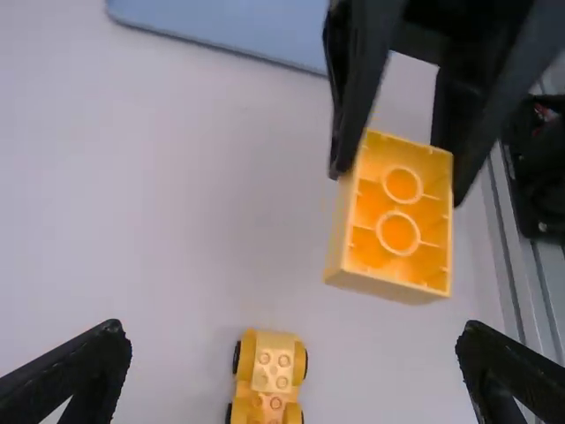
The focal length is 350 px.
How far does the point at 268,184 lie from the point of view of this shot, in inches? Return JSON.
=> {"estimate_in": 15.2}
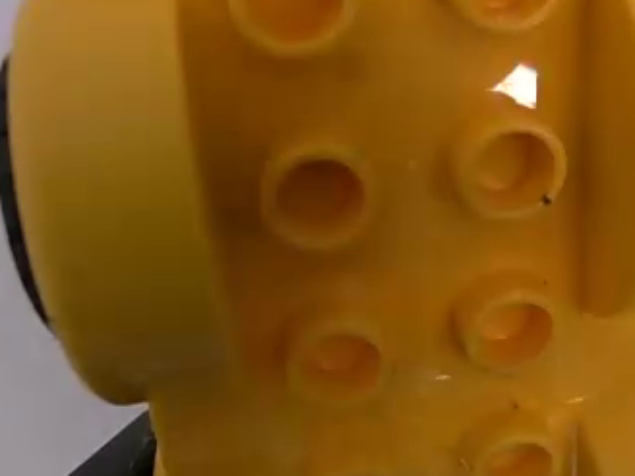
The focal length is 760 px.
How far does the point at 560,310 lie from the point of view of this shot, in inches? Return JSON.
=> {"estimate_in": 2.9}
